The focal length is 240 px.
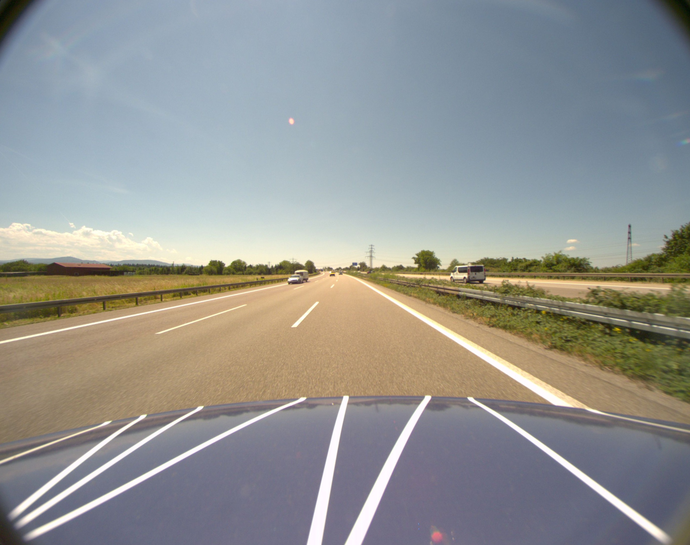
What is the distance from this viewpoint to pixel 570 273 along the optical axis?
24.9 meters

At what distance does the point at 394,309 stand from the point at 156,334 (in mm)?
8313

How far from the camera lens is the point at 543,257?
3210 centimetres

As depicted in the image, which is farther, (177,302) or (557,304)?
(177,302)

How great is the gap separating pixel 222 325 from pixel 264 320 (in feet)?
4.51

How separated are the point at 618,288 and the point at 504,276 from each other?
6914mm

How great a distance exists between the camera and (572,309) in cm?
520

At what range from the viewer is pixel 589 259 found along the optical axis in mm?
27361

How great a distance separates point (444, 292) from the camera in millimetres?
11962

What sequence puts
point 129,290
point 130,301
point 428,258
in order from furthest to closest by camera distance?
1. point 428,258
2. point 129,290
3. point 130,301

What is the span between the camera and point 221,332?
729 cm

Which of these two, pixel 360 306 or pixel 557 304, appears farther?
pixel 360 306

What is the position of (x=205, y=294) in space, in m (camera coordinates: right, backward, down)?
(-13.14, -22.55, 1.79)

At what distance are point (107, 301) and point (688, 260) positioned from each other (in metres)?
38.1

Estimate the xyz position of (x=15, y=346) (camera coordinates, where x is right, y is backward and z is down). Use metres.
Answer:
(-8.90, -6.52, 1.91)

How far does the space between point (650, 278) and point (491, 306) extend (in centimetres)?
2377

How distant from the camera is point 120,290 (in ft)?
60.8

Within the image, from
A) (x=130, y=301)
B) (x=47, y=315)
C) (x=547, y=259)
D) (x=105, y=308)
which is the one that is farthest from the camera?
(x=547, y=259)

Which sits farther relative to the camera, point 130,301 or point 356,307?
point 130,301

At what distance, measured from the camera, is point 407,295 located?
15.4 m

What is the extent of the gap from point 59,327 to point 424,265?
7719 cm

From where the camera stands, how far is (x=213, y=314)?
10.6m

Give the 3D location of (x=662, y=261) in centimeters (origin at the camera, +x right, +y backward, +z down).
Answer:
(2662, -2038, -117)
